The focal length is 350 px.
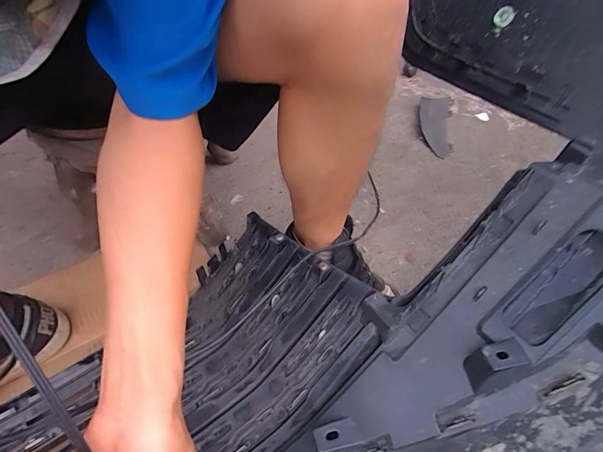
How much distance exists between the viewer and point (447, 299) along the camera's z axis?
35.1 centimetres

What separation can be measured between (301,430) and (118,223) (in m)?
0.292

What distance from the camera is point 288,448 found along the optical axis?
1.259 feet

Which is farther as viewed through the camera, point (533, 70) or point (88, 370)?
point (88, 370)

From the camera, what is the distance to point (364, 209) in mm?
742

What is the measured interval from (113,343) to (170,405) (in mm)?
61

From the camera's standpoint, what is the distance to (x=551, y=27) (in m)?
0.327

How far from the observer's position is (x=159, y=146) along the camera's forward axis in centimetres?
28.4

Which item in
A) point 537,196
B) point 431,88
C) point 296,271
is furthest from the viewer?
point 431,88

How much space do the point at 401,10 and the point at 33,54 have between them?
11.93 inches

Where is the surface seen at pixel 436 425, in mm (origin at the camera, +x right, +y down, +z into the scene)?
(128, 187, 317)

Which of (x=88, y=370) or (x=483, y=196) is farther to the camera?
(x=483, y=196)

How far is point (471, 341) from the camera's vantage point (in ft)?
1.051

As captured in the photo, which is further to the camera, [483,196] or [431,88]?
[431,88]

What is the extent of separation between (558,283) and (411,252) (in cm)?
36.7

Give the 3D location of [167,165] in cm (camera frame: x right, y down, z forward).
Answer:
(-10.5, -4.8, 28.5)

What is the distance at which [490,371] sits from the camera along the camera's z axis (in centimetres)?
28.8

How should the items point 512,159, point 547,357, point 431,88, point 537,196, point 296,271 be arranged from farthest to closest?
point 431,88
point 512,159
point 296,271
point 537,196
point 547,357

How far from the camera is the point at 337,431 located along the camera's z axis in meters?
0.343

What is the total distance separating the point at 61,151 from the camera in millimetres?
495

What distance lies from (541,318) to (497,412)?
0.095 metres

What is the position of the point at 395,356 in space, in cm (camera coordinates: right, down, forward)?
(9.9, 13.6, 35.4)

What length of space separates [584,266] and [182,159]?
0.359 meters
